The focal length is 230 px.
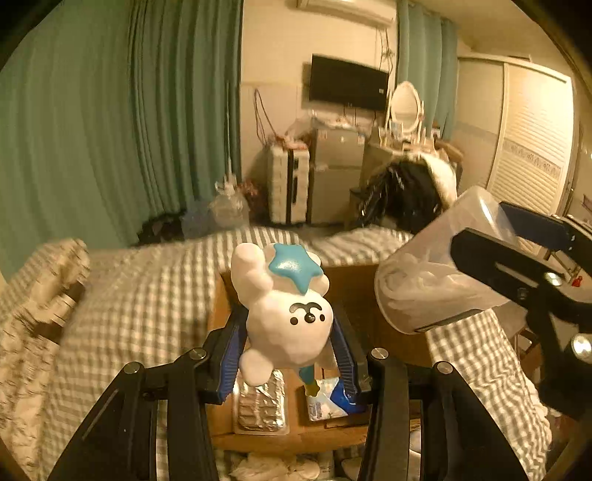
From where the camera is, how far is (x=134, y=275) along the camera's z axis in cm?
32.8

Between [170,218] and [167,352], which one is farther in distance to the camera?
[170,218]

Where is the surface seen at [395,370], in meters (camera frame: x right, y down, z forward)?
(0.036, 0.039, 0.063)

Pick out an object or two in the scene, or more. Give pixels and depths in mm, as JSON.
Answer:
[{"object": "white figurine", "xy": [286, 307], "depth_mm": 90}]

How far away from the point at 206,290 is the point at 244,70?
1.889 metres

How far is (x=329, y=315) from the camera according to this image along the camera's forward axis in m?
0.096

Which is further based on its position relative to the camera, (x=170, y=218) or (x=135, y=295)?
(x=170, y=218)

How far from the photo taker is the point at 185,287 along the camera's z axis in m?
0.316

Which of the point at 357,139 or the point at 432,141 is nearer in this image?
the point at 357,139

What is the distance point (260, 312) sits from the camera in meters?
0.089

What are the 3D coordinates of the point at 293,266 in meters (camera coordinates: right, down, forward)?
(0.003, 0.006, 0.103)

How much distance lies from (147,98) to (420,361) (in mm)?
2219

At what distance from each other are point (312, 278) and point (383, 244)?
0.300m

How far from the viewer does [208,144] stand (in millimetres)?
1740

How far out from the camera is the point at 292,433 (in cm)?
21.1

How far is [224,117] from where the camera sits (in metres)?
1.631

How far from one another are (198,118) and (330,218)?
142.1 centimetres

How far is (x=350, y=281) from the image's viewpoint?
266 mm
